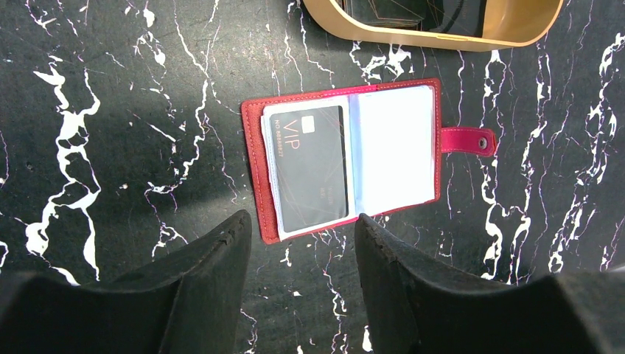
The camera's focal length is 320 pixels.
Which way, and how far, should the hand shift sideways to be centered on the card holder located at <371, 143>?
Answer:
5.1 centimeters to the right
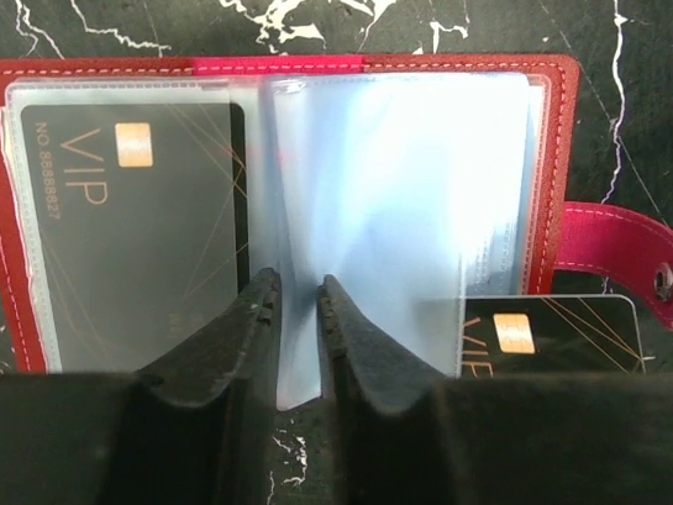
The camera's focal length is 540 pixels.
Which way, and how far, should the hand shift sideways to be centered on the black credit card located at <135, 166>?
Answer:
4.1 centimeters to the left
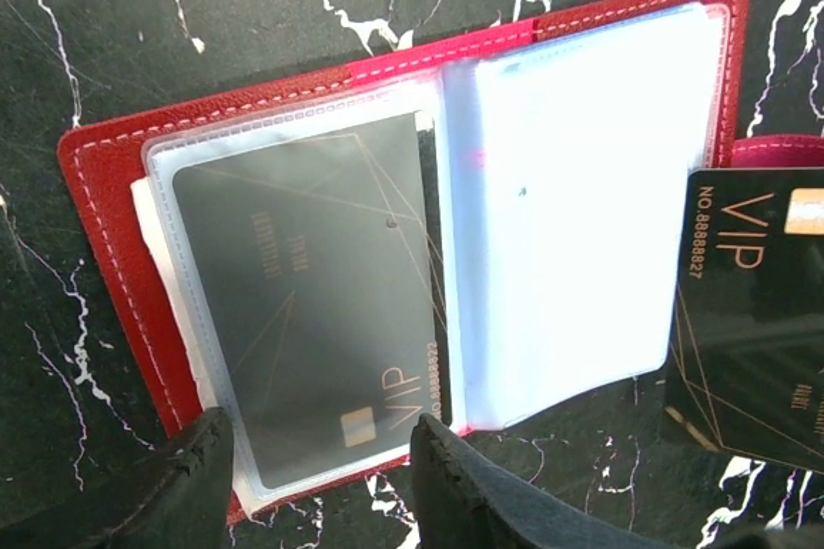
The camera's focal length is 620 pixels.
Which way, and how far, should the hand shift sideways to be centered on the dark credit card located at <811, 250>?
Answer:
11.7 centimeters to the right
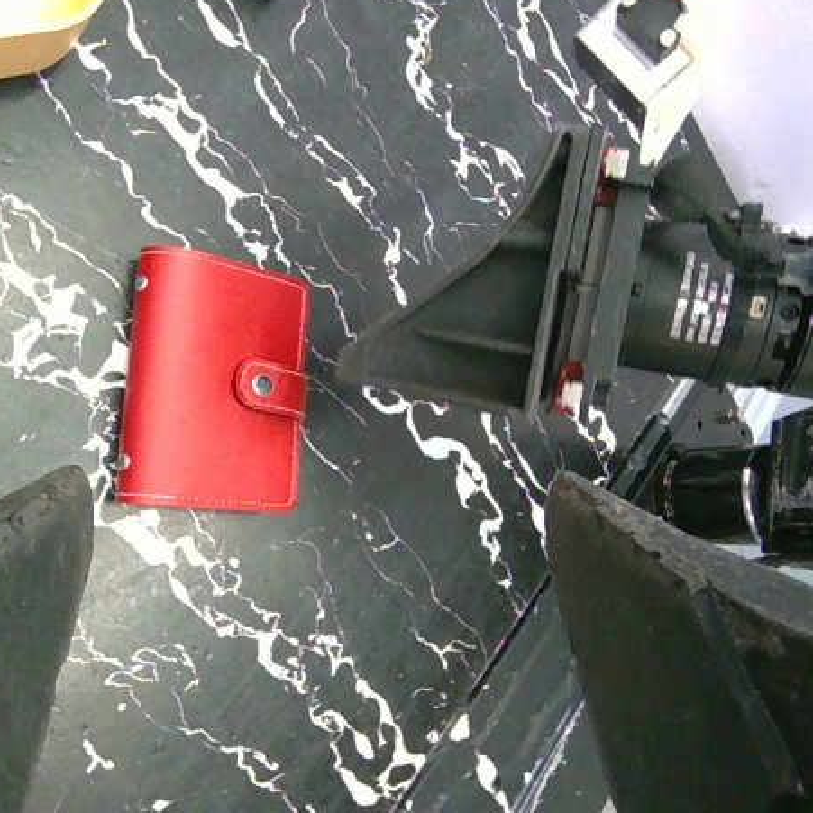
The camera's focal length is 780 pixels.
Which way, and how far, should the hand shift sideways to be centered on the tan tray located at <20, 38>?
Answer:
10.7 centimeters to the left
